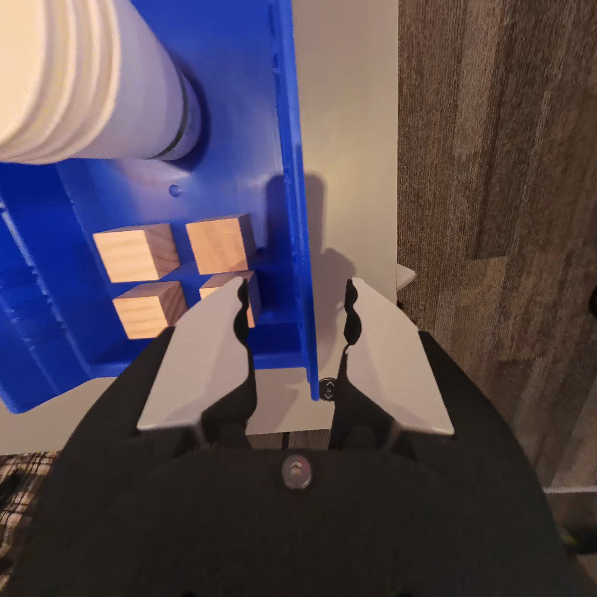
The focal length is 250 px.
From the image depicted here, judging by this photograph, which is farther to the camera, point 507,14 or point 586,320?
point 586,320

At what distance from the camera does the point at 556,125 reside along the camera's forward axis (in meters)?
0.784

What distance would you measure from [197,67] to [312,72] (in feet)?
0.264

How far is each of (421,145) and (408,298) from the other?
0.545 metres

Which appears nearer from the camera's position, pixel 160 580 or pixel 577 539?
pixel 160 580

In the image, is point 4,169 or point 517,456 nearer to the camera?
point 517,456

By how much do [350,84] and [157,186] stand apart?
166 millimetres

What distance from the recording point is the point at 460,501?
46 mm

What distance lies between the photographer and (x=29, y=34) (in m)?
0.068

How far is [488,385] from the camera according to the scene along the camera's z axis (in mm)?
1196

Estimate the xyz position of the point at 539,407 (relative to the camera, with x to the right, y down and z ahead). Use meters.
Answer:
(1.189, 0.537, 1.238)

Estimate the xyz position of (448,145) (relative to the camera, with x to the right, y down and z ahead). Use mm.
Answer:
(490, -500, 816)

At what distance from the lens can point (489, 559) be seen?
39mm

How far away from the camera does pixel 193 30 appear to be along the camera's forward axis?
0.167 meters

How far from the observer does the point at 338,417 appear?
0.284 metres

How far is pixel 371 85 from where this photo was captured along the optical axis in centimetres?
17.7

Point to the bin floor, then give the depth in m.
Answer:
(226, 48), 0.170 m

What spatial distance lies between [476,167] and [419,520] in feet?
3.577
